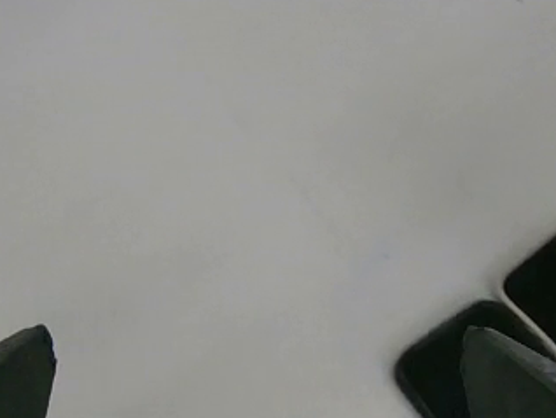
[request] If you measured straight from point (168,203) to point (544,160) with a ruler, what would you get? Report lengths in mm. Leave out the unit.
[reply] 243
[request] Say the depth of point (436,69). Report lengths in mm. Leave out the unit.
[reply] 484
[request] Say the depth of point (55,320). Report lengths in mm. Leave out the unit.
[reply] 424
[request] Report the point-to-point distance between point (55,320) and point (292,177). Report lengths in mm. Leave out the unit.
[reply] 178
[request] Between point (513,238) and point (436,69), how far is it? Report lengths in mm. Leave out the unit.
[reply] 137
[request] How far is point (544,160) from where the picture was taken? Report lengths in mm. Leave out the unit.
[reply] 439
